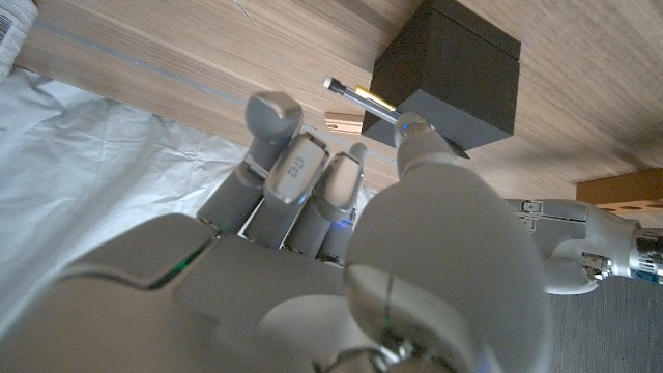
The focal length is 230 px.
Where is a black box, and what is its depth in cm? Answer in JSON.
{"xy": [448, 66], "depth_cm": 16.0}
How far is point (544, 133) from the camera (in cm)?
28.4
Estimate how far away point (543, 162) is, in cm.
34.9
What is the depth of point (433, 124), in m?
0.182
